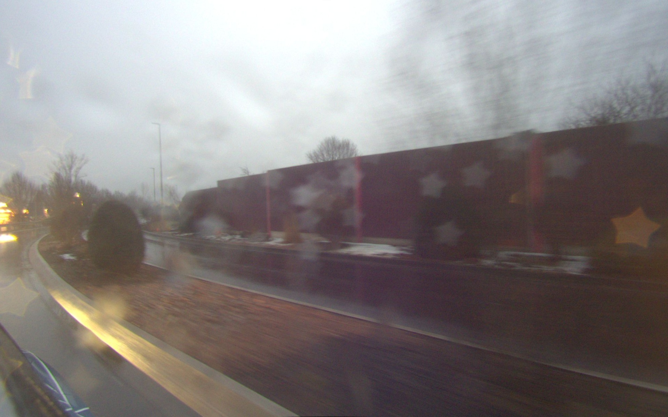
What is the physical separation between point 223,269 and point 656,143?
21236mm

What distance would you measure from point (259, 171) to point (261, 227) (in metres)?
2.83

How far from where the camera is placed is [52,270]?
8677 millimetres

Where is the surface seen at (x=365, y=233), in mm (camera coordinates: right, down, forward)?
(1383, 959, 13066)

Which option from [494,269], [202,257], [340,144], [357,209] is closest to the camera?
[494,269]

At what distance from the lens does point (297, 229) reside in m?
14.0

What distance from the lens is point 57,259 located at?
10818mm

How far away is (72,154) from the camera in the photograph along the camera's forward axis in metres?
13.4

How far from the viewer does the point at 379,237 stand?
41.6 feet

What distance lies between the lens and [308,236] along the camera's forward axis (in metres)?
15.5

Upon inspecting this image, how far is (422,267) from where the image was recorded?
8751mm

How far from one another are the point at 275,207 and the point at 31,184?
156 ft

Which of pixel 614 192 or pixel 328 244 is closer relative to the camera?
pixel 614 192

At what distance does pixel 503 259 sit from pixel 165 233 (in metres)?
22.9

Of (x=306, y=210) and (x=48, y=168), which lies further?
(x=48, y=168)

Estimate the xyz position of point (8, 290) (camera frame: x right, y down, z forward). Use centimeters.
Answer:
(-650, 164, 704)

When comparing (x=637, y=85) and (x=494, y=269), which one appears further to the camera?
(x=494, y=269)

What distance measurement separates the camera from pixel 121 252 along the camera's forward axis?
7.29 meters

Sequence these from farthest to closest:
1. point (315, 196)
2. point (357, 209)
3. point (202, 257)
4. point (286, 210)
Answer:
point (202, 257), point (286, 210), point (315, 196), point (357, 209)

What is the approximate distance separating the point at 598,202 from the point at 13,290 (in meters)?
9.75

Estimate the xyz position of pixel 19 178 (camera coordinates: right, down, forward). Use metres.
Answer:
(-40.32, -3.62, 45.29)

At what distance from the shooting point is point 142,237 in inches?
307

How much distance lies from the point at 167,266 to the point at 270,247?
4.22 metres
